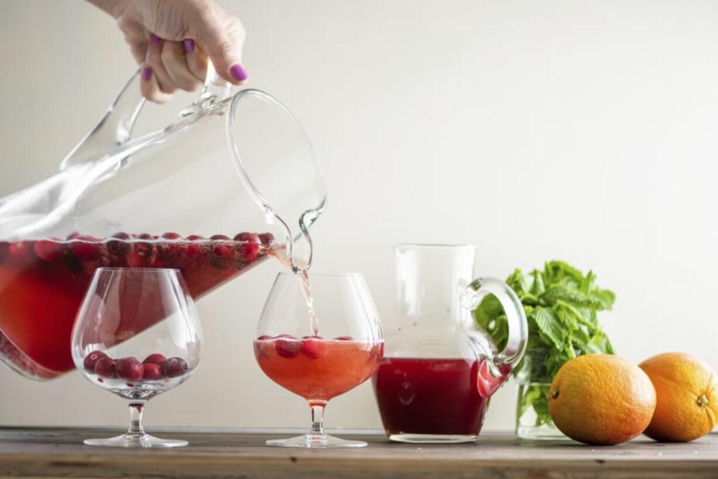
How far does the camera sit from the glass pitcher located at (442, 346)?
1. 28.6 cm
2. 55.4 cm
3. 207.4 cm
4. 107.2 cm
4

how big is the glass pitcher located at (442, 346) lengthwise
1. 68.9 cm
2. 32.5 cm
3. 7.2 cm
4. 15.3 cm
4

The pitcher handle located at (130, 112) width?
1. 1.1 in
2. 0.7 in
1

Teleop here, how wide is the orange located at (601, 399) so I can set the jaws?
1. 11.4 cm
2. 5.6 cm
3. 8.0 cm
3

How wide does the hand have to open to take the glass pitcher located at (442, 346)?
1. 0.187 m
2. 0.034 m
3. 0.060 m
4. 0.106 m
4

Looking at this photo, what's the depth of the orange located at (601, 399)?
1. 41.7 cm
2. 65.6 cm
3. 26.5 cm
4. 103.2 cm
4

